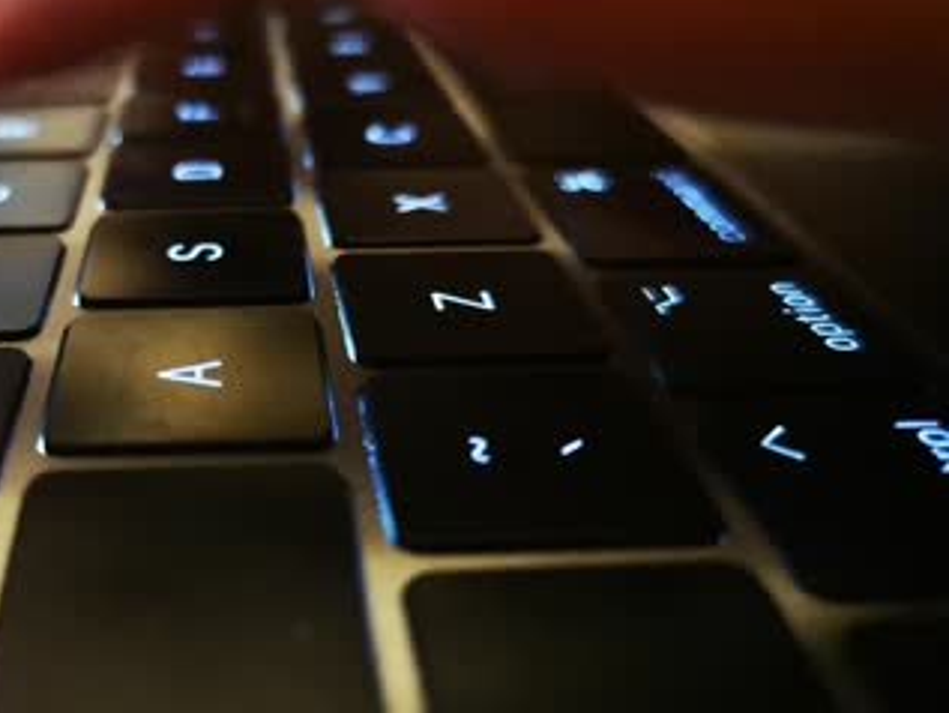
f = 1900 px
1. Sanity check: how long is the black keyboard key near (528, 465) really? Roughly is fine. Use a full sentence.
A ruler laid along the black keyboard key near (528, 465) would read about 16 mm.
